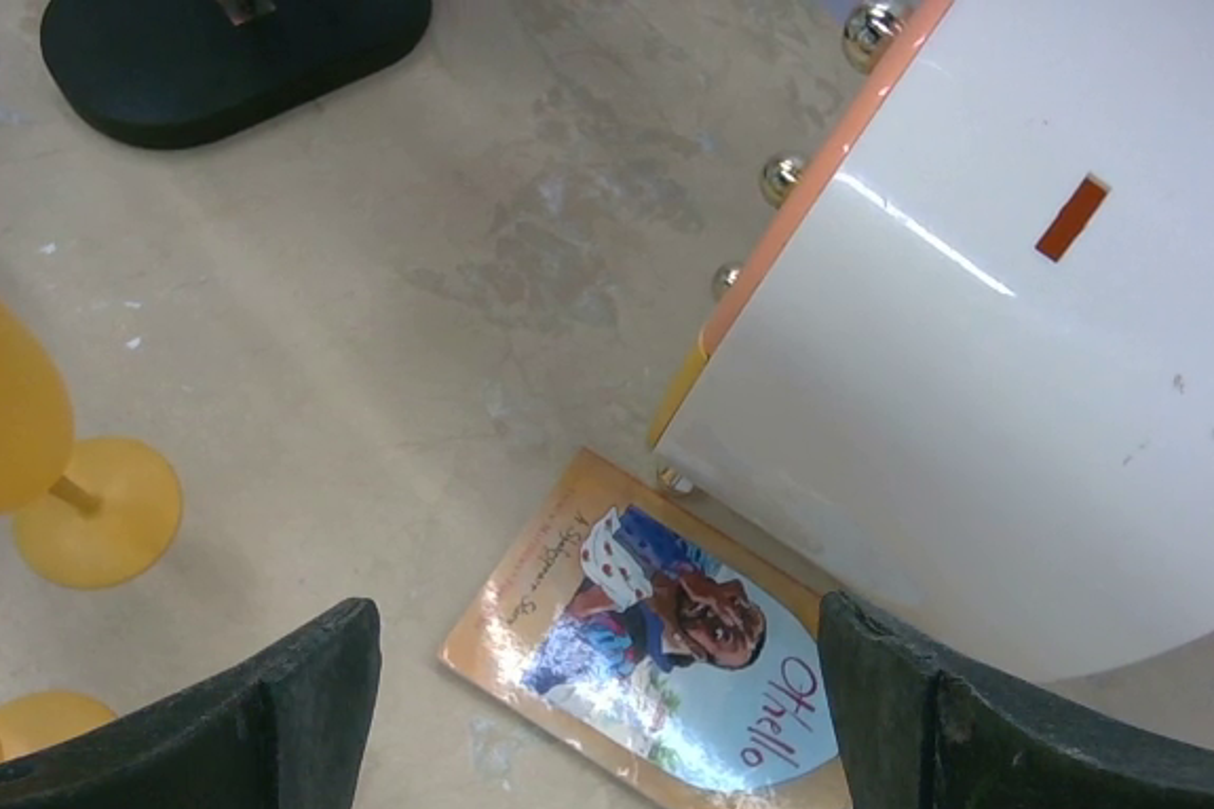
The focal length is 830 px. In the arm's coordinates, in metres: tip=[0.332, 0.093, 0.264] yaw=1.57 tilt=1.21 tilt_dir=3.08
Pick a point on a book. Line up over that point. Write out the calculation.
Book: pixel (628, 628)
Going straight down, the gripper lands at: (523, 714)
Offset right in the image ≈ 0.049 m
Offset up in the image ≈ 0.041 m
Image right, in the arm's axes = (cos(yaw), sin(yaw)) = (cos(1.57), sin(1.57)) = (0.001, 1.000)
Image up, in the arm's axes = (-sin(yaw), cos(yaw)) = (-1.000, 0.001)
Move = offset right * image right + offset up * image up = 0.049 * (0.001, 1.000) + 0.041 * (-1.000, 0.001) = (-0.041, 0.049) m
Target = tip + move = (0.332, 0.093) + (-0.041, 0.049) = (0.291, 0.142) m
Length of the move = sqrt((-0.041)^2 + 0.049^2) = 0.064 m
Lined up already (within 0.02 m)? 0.064 >= 0.02, so no
